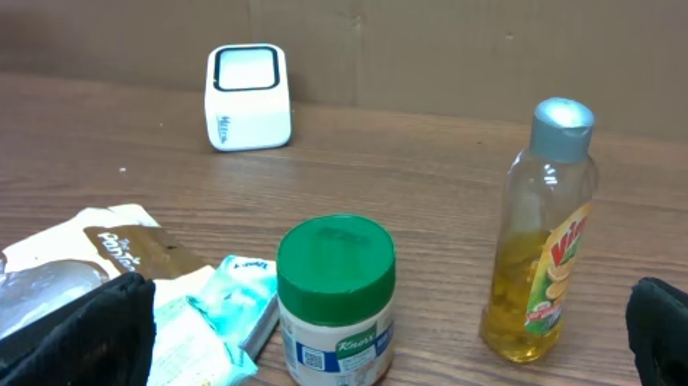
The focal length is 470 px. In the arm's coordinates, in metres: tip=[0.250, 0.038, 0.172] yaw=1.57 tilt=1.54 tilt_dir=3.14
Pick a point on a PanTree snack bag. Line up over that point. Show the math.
PanTree snack bag: at (111, 243)
Going straight down, the gripper lands: below the picture
Offset right in the picture ≈ -0.208 m
Offset up in the picture ≈ 0.200 m
Picture right, in the arm's axes = (cos(yaw), sin(yaw)) = (cos(1.57), sin(1.57)) = (0.001, 1.000)
Picture up, in the arm's axes = (-sin(yaw), cos(yaw)) = (-1.000, 0.001)
Move = offset right · picture right + offset up · picture up = -0.208 · (0.001, 1.000) + 0.200 · (-1.000, 0.001) = (-0.200, -0.208) m
Goal = tip + move = (0.250, 0.038) + (-0.200, -0.208) = (0.050, -0.170) m
Distance to move = √((-0.200)² + (-0.208)²) = 0.289 m
Lined up to begin with (within 0.02 m)? 0.289 ≥ 0.02, so no
